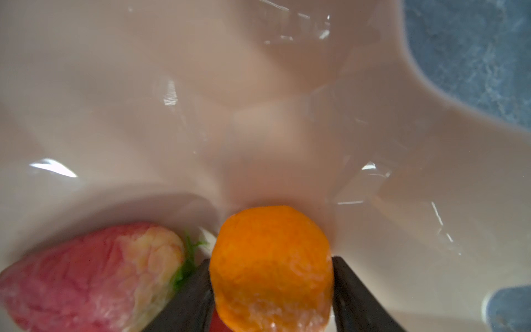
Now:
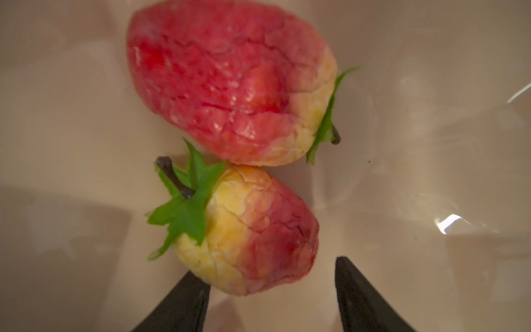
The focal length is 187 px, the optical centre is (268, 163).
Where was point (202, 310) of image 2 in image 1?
on the gripper
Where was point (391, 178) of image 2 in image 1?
hidden
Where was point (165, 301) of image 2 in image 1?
on the gripper
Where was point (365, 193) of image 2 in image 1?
hidden
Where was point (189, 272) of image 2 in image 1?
on the gripper
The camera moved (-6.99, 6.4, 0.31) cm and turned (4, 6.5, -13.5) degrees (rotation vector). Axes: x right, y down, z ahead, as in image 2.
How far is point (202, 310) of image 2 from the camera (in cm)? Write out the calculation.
Same point in image 1: it moves with the camera, so can't triangulate
Depth by eye ≈ 8.5 cm
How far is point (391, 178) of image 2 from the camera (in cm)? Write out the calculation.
Same point in image 1: hidden, so can't triangulate
Depth by eye ≈ 11.2 cm
